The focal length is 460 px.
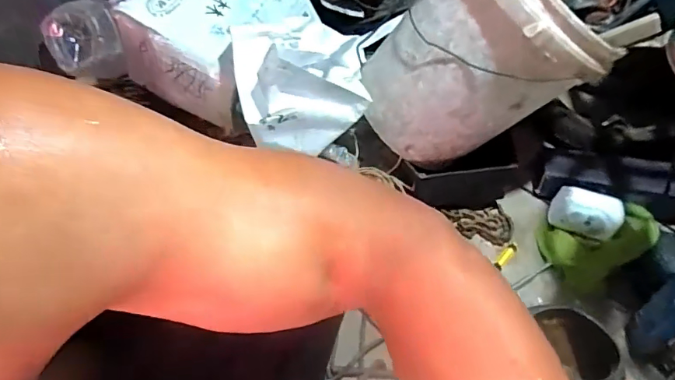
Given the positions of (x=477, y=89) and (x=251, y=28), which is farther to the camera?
(x=251, y=28)

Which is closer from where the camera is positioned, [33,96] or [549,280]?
[33,96]

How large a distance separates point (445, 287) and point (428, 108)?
57.5 cm

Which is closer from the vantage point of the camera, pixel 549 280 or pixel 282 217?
pixel 282 217

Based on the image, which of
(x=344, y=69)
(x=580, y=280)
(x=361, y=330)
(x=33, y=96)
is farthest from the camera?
(x=344, y=69)

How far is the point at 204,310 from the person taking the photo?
222 mm

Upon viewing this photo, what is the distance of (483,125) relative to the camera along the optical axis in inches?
30.77

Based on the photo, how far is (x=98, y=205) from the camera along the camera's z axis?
7.02 inches

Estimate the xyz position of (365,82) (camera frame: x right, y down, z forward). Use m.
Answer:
(0.054, -0.204, 0.867)

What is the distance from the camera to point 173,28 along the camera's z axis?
2.947 feet

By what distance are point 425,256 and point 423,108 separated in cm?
56.7

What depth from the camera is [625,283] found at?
2.529ft

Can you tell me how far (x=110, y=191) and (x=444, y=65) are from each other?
0.642m

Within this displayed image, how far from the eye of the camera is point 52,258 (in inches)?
6.71

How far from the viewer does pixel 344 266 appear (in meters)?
0.248

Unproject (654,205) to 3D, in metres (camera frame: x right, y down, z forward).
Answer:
(0.620, 0.030, 0.895)

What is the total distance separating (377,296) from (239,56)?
71.1cm

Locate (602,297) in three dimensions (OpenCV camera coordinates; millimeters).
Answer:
(463, 188, 800)

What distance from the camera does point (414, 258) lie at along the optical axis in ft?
0.855

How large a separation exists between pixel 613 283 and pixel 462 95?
16.26 inches

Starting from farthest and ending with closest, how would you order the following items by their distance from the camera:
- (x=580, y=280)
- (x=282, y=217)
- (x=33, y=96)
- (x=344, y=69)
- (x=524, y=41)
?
(x=344, y=69) > (x=580, y=280) > (x=524, y=41) > (x=282, y=217) > (x=33, y=96)

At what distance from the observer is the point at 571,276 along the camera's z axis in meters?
0.817

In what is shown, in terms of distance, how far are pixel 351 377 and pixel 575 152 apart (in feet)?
2.096
